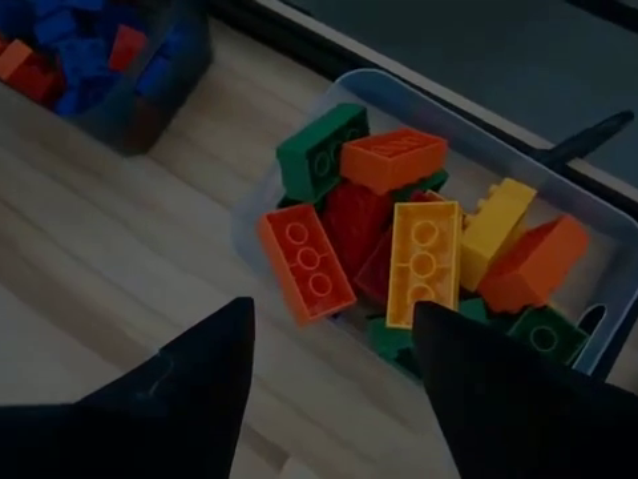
If a hook dragged the yellow-orange block near (x=489, y=233) horizontally until it lined up with the picture's centre, would it move right or left?
Answer: left
If an object at the centre and the orange brick near (x=525, y=277) were listed from right to left, would the orange brick near (x=525, y=277) be listed before or after the centre object?
Answer: before
Which side of the small blue brick near (x=83, y=52) would I tap, left or right as seen in the image, to move it farther from the orange brick near (x=525, y=277)?
Answer: right
From the camera's view, a person staring at the yellow-orange block near (x=489, y=233) hears 'look at the small blue brick near (x=83, y=52)'. Which way do they turn, left or right?
Answer: left
Zoomed in at the top of this image and scrolling down, which of the small blue brick near (x=83, y=52) or the orange brick near (x=525, y=277) comes into view first?
Answer: the small blue brick
Treating the image as a 2D array with row 0 at the bottom, is the small blue brick near (x=83, y=52) in a lower-numbered row than the yellow-orange block near (x=489, y=233)?
Answer: no
